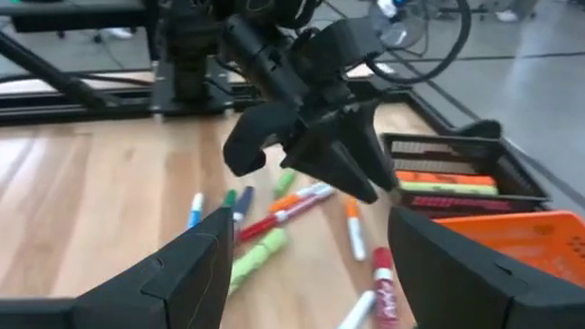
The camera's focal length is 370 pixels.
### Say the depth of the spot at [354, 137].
32.5 centimeters, roughly.

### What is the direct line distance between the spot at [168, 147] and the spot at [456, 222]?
It comes to 36.0 centimeters.

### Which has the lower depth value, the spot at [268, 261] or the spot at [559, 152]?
The spot at [268, 261] is nearer.

